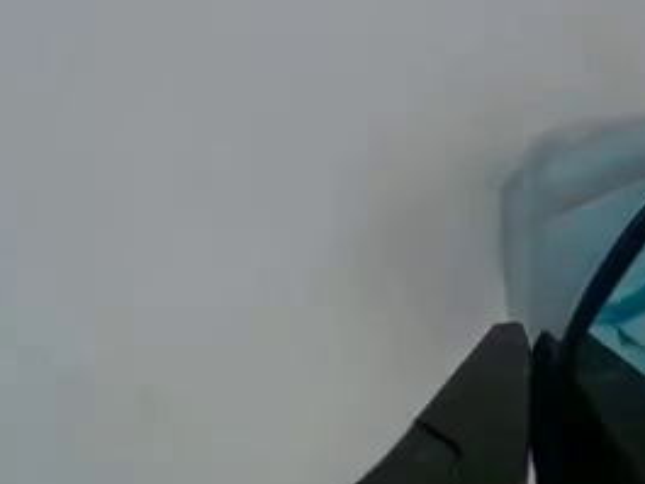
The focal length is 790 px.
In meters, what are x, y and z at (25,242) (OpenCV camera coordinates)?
(-0.083, 0.000, 0.248)

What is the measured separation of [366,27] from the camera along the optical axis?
0.753ft

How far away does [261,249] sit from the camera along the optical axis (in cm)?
23.9

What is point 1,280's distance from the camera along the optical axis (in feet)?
0.822

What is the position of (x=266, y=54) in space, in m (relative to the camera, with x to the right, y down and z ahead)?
(-0.015, -0.054, 0.234)

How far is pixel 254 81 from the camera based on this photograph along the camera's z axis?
0.235 metres

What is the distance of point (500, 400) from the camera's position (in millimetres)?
79

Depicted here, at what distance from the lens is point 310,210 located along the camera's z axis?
23.7 centimetres

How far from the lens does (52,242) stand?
0.813ft

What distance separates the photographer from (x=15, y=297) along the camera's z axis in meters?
0.251

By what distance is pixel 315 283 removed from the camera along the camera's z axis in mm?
239

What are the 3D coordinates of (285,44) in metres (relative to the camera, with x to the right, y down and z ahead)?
(-0.009, -0.056, 0.233)

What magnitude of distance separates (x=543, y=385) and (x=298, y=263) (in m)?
0.152
